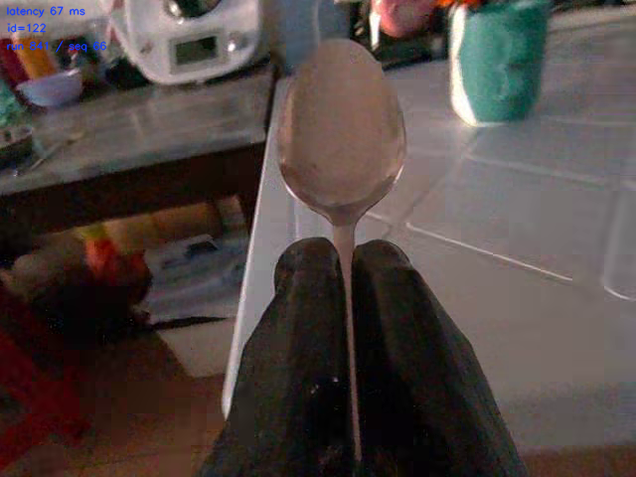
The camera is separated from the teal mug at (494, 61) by 319 millimetres.
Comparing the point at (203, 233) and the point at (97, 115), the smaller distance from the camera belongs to the point at (97, 115).
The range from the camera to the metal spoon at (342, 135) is 119 millimetres.
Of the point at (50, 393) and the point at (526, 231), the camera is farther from the point at (50, 393).
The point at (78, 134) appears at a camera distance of 706 millimetres.
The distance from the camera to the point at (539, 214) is 227 millimetres.
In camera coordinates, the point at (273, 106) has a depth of 597 millimetres.
